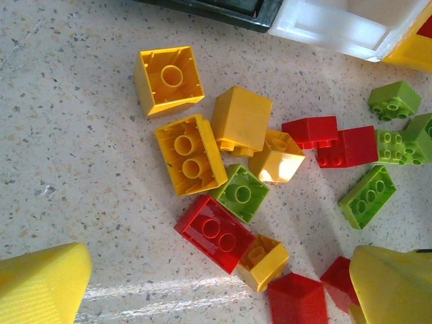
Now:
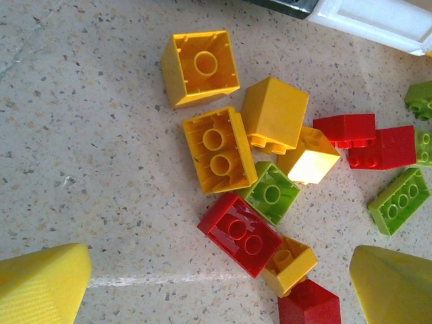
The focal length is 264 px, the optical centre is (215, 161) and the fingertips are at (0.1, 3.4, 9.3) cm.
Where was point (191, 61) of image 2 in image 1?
[158, 74]
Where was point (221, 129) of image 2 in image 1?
[190, 135]
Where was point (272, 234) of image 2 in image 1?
[245, 232]
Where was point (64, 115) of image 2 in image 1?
[43, 127]
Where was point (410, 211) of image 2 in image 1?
[378, 206]
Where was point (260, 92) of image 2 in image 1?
[226, 100]
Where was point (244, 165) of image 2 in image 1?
[213, 168]
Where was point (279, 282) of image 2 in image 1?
[253, 277]
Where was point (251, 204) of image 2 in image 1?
[223, 204]
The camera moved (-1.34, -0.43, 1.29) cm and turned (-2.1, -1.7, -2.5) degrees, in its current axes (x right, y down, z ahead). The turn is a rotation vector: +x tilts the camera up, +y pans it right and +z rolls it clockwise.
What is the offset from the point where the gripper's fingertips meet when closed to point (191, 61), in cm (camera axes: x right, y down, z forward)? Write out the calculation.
In image 1: (158, 74)
Lens distortion: small, but there's too little parallax to triangulate reliably
Estimated depth ≈ 13.7 cm
Right of the camera = (x - centre x) * depth / focal length = (191 - 215) * 13.7 / 264 = -1.2 cm
Down from the camera = (y - centre y) * depth / focal length = (61 - 161) * 13.7 / 264 = -5.2 cm
Offset = (right, down, depth) - fingertips = (-1.2, -5.2, 13.7) - (0.1, 3.4, 9.3) = (-1.3, -8.6, 4.4) cm
Is that point where the fingertips would close? no
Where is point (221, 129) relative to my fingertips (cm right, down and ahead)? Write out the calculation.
In image 1: (190, 135)
Lens distortion: small
With the camera's turn undone = (190, 135) rotated by (2.1, 1.7, 2.5) degrees = (199, 124)
Shift in x = 199 - 221 = -22 px
Pixels from centre = 199 - 215 = -16 px
Depth = (focal length * move right - pixels from centre * move ahead) / shift = (264 * (-1.34) - (-16) * 1.29) / (-22) = (-353.76 - (-20.64)) / (-22) = -333.12 / (-22) = 15.1 cm
Right of the camera = (x - centre x) * depth / focal length = (221 - 215) * 15.1 / 264 = 0.3 cm
Down from the camera = (y - centre y) * depth / focal length = (129 - 161) * 15.1 / 264 = -1.8 cm
Offset = (right, down, depth) - fingertips = (0.3, -1.8, 15.1) - (0.1, 3.4, 9.3) = (0.2, -5.2, 5.8) cm
Is that point where the fingertips would close? no
